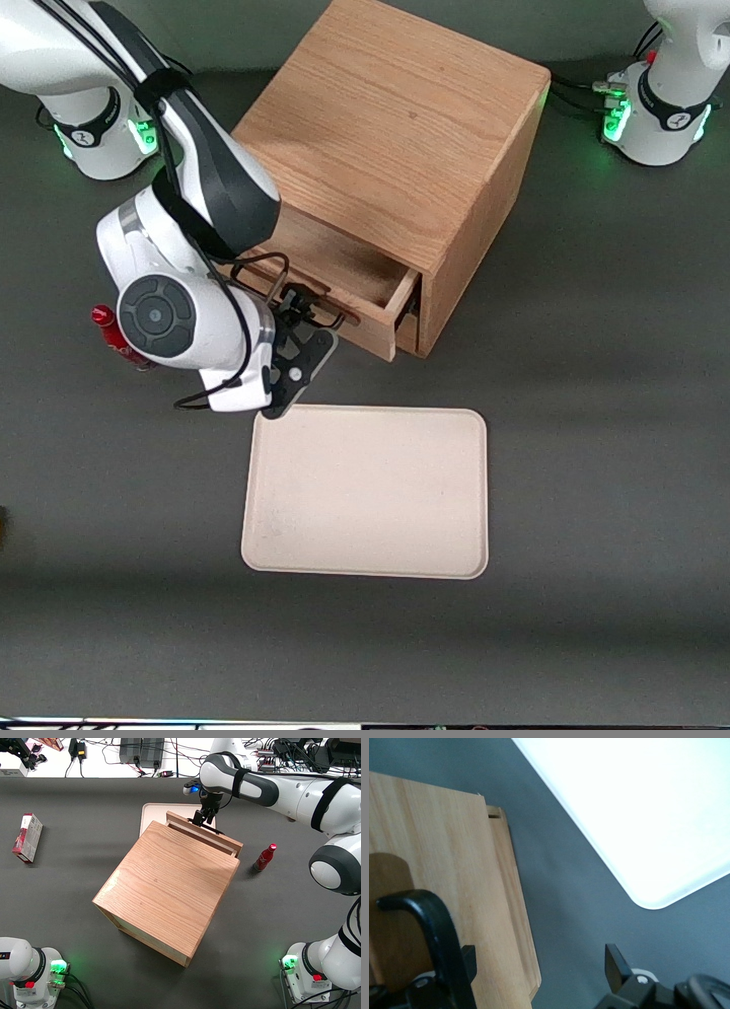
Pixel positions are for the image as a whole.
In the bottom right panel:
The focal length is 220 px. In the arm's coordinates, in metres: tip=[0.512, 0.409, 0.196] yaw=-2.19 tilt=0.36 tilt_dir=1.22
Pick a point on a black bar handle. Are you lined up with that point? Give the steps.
Black bar handle: at (428, 925)
Going straight down, the gripper lands at: (592, 878)
Offset right in the picture ~ -0.027 m
Offset up in the picture ~ 0.042 m (as if seen from straight overhead; perspective puts the point's pixel below the landing spot)
Picture right, in the arm's axes = (cos(yaw), sin(yaw)) = (cos(-2.19), sin(-2.19)) = (-0.580, -0.814)
Picture up, in the arm's axes = (-sin(yaw), cos(yaw)) = (0.814, -0.580)
Move = offset right * picture right + offset up * picture up = -0.027 * (-0.580, -0.814) + 0.042 * (0.814, -0.580) = (0.050, -0.002) m
Goal = tip + move = (0.512, 0.409) + (0.050, -0.002) = (0.562, 0.407) m
Length of the move = sqrt(0.050**2 + (-0.002)**2) = 0.050 m
Lined up (within 0.02 m)? 0.050 >= 0.02, so no
